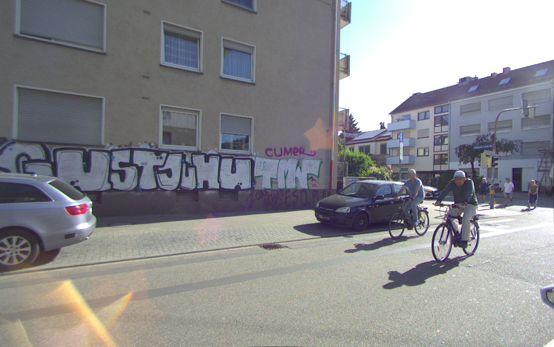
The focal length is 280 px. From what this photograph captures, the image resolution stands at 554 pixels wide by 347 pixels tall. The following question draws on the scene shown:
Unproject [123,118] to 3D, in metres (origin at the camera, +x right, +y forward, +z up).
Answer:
(-4.98, 9.07, 1.74)

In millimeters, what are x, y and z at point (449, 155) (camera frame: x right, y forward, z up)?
(24411, 40765, 2830)

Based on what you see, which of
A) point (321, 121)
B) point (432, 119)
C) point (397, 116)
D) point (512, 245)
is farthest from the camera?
point (397, 116)

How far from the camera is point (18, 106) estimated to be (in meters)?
7.86

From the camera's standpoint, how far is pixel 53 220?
4.81 metres

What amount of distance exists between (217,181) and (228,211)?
3.91 feet

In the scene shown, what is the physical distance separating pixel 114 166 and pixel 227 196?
3.98 metres

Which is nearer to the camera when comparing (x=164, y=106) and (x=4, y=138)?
(x=4, y=138)

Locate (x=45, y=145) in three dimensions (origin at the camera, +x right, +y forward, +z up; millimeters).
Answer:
(-6658, 8100, 838)

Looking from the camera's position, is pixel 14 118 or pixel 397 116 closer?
pixel 14 118

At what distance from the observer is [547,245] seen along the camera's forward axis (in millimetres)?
6621

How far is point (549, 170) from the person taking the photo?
91.7 ft

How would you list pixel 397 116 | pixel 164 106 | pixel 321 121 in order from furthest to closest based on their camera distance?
pixel 397 116 → pixel 321 121 → pixel 164 106

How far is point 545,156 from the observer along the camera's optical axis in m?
31.7

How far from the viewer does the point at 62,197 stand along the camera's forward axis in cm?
499

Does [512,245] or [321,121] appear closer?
[512,245]

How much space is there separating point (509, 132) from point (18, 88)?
4429 centimetres

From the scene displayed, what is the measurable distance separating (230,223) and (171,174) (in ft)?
9.64

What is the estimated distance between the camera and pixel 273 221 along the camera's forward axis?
30.1 ft

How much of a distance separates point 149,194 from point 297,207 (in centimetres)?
604

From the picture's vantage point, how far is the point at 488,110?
3657 cm

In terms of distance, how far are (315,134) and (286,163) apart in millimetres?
2019

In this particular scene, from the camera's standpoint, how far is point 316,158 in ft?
42.8
